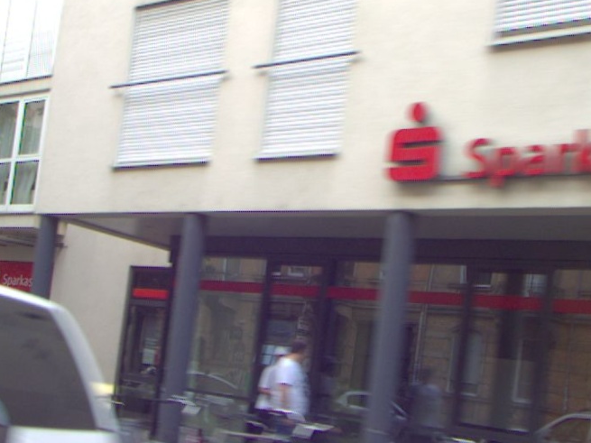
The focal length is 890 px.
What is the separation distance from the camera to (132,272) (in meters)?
17.5

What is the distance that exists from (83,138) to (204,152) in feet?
8.09

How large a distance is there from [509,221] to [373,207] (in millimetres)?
1488

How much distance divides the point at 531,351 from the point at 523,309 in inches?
53.7

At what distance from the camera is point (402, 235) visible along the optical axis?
996 cm

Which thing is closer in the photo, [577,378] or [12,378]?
[12,378]

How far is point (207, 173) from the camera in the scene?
38.8 feet

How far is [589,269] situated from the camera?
412 inches

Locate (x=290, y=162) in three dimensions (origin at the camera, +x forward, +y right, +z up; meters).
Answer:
(11.05, -0.07, 0.67)

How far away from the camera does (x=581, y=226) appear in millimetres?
9645

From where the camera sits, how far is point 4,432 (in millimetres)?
3386

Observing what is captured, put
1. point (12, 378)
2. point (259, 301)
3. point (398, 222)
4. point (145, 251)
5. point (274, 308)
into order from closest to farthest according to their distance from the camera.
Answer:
point (12, 378), point (398, 222), point (274, 308), point (259, 301), point (145, 251)

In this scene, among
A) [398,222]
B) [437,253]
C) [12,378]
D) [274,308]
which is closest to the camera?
[12,378]

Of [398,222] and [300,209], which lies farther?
[300,209]

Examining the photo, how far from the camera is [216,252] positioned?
1381 cm

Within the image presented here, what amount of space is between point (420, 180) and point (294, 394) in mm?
2770

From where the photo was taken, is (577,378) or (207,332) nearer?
(577,378)

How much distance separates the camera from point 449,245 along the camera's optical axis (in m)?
11.5

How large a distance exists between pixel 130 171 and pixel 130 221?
29.7 inches

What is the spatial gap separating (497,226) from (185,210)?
4111mm

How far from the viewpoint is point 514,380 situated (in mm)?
10771

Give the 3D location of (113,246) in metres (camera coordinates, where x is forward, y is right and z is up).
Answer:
(17.86, -3.67, -0.49)

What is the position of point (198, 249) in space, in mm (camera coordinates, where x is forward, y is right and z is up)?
(11825, -1299, -362)
